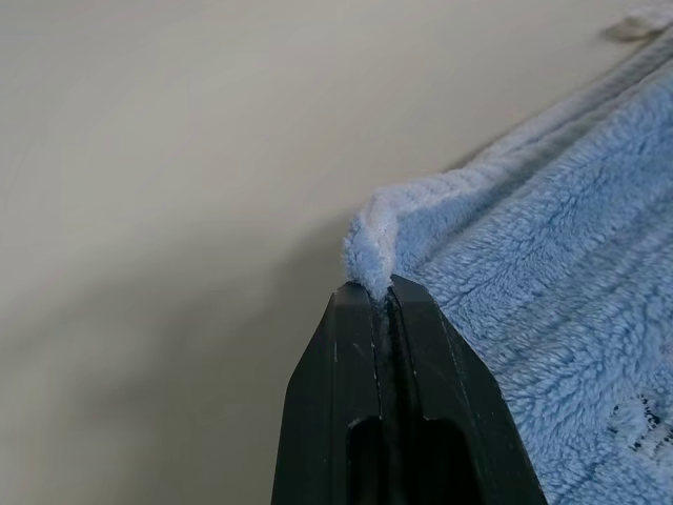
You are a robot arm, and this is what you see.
Q1. Depth check: is the surface at (220, 308) in front of the surface at (385, 287) from the camera's point of view?
A1. no

Q2. Work out how far the surface at (551, 362) is from the camera's viewpoint. Give it in cm. No need to be exact. Digits only.
A2. 9

Q3. Can you tell how far the surface at (387, 229) is from the camera? Give it in cm. No need to be exact. Digits only.
A3. 10

